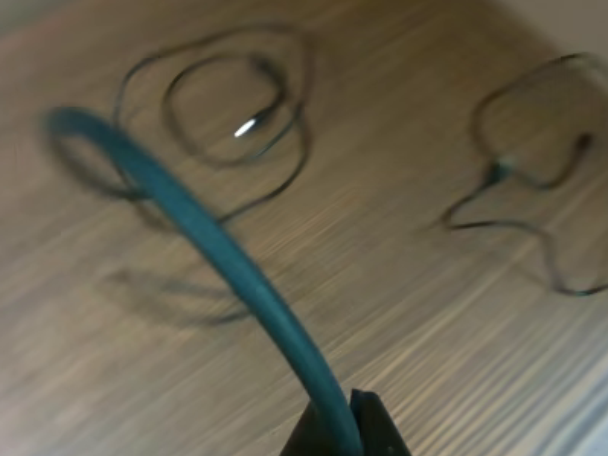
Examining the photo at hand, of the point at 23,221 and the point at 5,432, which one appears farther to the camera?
the point at 23,221

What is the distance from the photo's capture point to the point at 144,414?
38.8cm

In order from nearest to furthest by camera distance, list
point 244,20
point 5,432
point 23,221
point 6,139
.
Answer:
point 5,432 → point 23,221 → point 6,139 → point 244,20

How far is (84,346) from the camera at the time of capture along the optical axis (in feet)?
1.346

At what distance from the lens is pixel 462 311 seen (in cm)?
40.6

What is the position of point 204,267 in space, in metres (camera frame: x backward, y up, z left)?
(-0.432, -0.034, 0.083)

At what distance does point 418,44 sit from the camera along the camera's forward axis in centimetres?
51.8

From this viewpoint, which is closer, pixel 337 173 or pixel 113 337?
pixel 113 337

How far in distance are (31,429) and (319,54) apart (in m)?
0.420

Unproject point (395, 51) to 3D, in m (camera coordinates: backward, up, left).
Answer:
(-0.516, 0.187, -0.097)

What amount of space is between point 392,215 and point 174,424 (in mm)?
247

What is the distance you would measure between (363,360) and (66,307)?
0.814 feet

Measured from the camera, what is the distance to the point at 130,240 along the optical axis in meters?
0.445

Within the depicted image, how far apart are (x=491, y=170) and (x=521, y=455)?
0.815ft

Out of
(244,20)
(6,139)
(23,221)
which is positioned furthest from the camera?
(244,20)

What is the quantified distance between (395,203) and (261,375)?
0.621 feet

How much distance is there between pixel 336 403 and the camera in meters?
0.075

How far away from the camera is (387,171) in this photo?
1.510 feet

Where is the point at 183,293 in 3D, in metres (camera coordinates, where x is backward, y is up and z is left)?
(-0.424, -0.055, 0.099)

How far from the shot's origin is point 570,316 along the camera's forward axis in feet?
1.312

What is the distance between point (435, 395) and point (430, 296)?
0.081m

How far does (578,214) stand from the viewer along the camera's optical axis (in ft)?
1.427

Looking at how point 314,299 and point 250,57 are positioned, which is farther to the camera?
point 250,57
